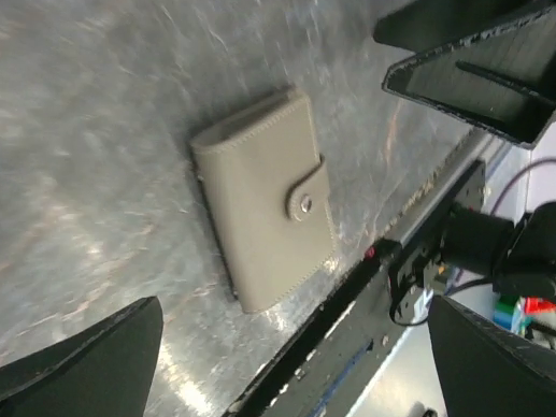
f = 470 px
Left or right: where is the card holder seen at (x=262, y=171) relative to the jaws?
left

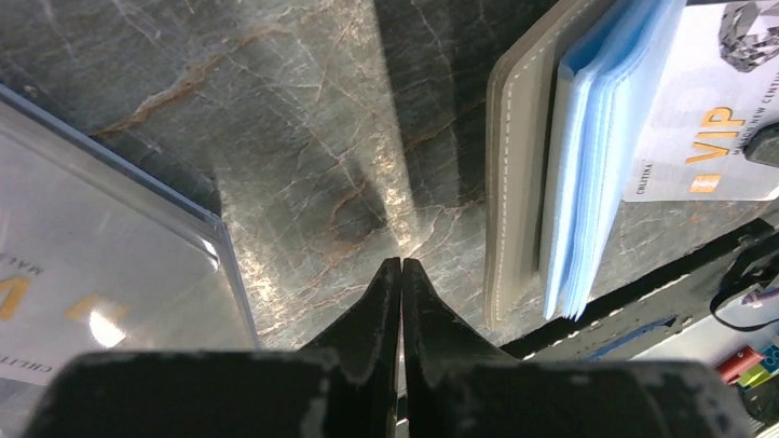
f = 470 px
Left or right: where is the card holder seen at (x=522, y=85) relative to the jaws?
right

